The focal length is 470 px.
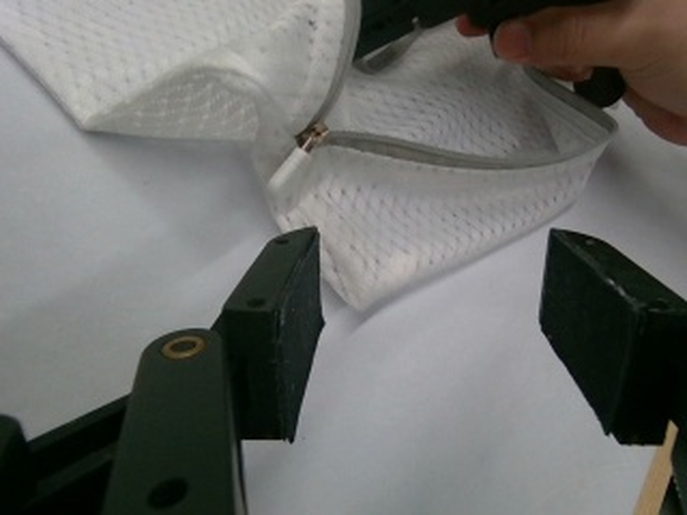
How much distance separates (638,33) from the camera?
172 mm

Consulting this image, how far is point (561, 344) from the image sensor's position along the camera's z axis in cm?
9.2

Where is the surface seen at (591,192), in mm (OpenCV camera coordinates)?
(133, -35, 238)

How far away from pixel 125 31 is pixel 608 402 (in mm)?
208

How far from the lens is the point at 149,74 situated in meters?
0.186

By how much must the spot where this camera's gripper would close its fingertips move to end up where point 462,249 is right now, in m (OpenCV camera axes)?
(0.031, -0.005, 0.085)

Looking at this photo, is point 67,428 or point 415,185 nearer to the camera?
point 67,428

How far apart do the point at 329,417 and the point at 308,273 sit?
75 millimetres

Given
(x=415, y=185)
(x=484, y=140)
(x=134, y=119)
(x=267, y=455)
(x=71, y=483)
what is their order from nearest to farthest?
(x=71, y=483) → (x=267, y=455) → (x=134, y=119) → (x=415, y=185) → (x=484, y=140)

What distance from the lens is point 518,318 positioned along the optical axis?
7.50 inches

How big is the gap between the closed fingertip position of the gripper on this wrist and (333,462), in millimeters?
76

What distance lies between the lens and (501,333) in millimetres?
185

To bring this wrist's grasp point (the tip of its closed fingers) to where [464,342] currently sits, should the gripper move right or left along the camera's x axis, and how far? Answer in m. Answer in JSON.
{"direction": "right", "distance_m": 0.027}

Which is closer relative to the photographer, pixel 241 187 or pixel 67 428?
pixel 67 428

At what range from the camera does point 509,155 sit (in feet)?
0.745

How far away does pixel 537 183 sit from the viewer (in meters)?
0.217

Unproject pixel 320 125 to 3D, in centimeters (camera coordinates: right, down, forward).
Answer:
(-0.8, -4.7, 16.7)

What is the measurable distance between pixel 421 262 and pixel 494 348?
4.5 cm

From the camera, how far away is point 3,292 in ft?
0.462

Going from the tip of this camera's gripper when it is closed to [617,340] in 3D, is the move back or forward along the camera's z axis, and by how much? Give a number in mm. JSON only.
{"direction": "back", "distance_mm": 37}

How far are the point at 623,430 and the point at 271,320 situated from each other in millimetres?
61

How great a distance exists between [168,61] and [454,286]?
0.477 feet

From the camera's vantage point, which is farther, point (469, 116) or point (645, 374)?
point (469, 116)

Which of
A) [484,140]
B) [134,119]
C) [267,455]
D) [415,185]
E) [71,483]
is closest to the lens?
[71,483]

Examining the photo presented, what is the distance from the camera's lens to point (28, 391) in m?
0.132

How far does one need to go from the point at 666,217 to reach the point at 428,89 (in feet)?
0.512

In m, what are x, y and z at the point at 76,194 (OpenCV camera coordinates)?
(-0.086, -0.021, 0.159)
